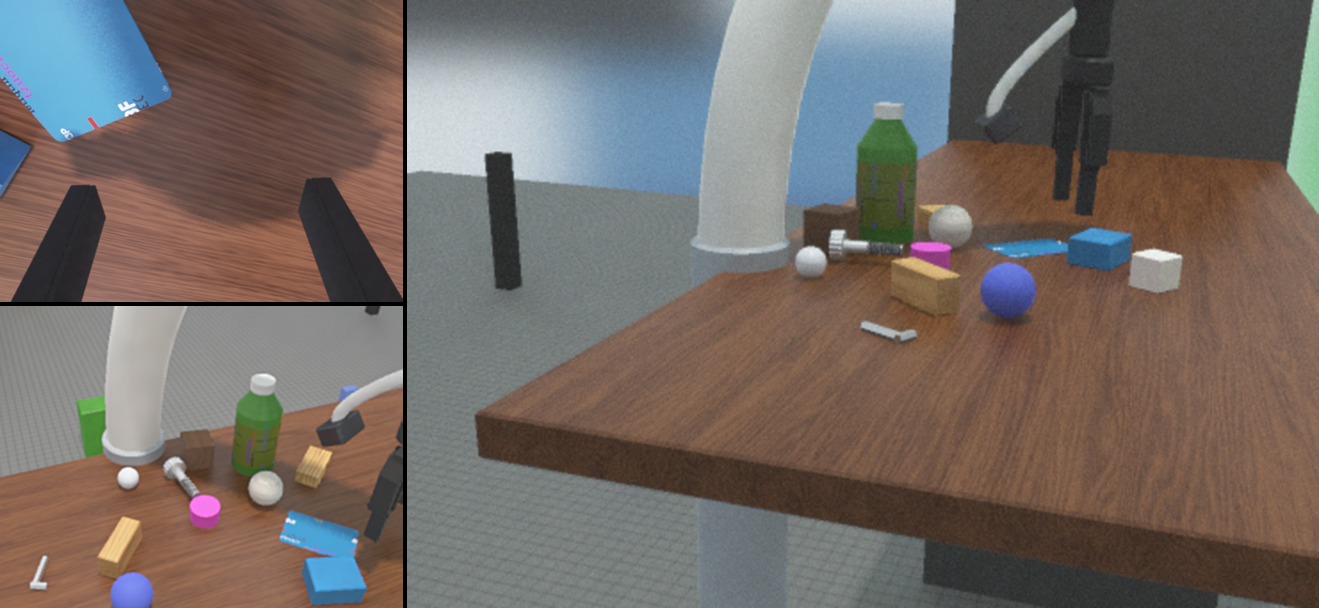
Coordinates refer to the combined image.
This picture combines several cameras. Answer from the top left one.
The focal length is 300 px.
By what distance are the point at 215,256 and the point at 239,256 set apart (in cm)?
1.4

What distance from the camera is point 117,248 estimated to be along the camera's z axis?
0.567ft

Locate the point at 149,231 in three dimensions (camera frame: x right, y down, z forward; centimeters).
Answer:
(-2.8, 4.4, 16.4)

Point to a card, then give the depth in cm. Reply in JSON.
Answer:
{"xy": [77, 63], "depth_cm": 10.6}

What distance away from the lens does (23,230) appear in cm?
16.1

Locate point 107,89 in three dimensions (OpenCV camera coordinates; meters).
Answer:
(-0.035, -0.023, 0.113)

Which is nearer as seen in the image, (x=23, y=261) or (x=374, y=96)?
(x=374, y=96)

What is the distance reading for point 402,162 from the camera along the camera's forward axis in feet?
0.452

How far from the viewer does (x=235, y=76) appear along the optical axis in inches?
4.38

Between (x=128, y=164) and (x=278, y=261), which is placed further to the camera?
(x=278, y=261)

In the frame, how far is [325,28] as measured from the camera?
0.102 meters

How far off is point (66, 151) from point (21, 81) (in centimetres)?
3.3

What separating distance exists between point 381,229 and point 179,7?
15.6 cm

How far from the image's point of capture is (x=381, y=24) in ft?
0.332

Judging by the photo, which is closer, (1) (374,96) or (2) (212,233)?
(1) (374,96)

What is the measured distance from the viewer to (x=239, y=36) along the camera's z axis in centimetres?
10.3

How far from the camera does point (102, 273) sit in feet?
0.615

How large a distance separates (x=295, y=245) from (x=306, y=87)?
9.9 cm
